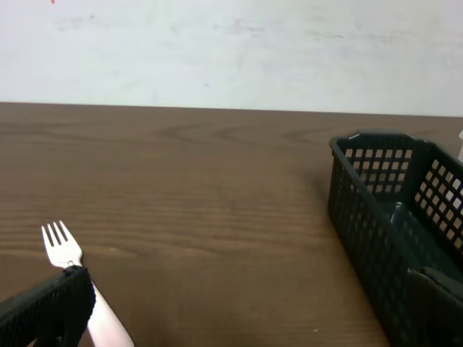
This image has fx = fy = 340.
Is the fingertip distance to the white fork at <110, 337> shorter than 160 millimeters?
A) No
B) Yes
A)
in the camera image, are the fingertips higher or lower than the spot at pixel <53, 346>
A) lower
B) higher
B)
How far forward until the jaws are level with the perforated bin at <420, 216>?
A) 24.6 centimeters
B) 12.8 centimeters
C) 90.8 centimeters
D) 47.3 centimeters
A)
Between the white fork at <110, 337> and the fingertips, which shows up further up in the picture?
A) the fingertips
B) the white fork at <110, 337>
A)
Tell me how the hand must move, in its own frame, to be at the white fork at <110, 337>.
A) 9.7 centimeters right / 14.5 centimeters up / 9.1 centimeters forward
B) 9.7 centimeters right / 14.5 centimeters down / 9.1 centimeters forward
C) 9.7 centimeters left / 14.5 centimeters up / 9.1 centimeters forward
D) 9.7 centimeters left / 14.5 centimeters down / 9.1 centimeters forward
D)
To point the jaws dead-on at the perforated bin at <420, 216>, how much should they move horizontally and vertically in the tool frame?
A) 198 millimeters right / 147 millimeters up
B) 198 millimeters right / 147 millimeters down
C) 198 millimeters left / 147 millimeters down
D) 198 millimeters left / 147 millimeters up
B)
